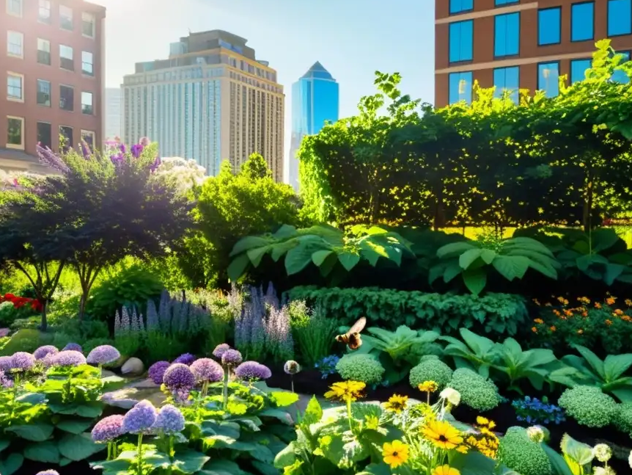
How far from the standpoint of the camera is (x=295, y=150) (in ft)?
24.6

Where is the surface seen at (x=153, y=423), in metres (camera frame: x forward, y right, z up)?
(1.97, -0.58, -0.67)

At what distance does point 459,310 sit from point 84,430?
9.44 feet

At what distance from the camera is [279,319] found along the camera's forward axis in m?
4.24

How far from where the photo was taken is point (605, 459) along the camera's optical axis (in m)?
1.96

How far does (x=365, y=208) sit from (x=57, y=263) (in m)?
3.74

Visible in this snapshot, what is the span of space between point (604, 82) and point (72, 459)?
19.5ft

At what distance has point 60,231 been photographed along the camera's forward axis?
16.3 ft

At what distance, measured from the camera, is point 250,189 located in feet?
21.1

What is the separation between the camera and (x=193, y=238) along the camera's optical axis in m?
6.42

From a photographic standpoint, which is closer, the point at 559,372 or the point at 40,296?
the point at 559,372

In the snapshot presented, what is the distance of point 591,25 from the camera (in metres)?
23.1

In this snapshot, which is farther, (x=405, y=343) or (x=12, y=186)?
(x=12, y=186)

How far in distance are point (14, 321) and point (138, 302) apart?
1699 mm

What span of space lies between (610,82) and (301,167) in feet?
12.4

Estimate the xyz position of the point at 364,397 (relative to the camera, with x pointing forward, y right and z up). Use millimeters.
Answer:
(3475, 312, -1022)

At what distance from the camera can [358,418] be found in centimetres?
226

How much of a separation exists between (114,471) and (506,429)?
2.07 meters

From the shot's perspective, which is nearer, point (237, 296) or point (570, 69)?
point (237, 296)

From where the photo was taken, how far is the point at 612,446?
285 cm

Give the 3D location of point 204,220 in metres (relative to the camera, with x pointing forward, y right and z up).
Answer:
(6.28, -1.27, 0.19)

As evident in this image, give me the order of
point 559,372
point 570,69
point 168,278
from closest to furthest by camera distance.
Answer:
1. point 559,372
2. point 168,278
3. point 570,69

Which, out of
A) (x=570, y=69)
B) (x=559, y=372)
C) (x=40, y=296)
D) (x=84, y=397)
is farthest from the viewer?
(x=570, y=69)
